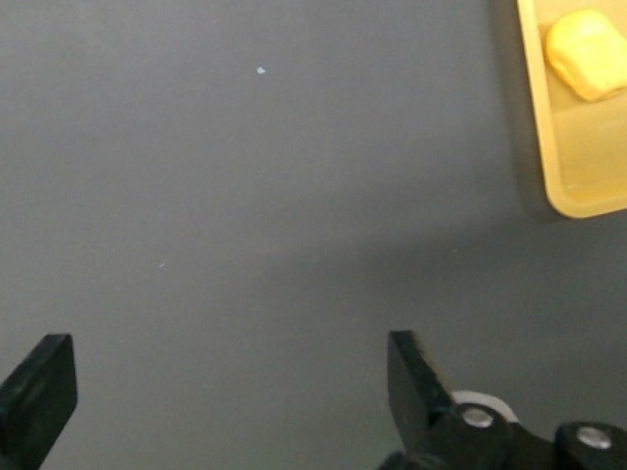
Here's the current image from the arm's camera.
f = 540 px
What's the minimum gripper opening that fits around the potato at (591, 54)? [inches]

Roughly 3.3 inches.

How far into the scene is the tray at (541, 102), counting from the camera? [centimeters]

Roughly 51.3 centimeters.

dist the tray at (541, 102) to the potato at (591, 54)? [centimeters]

5.8 centimeters

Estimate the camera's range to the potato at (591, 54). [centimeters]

I'd estimate 49.0 centimeters.

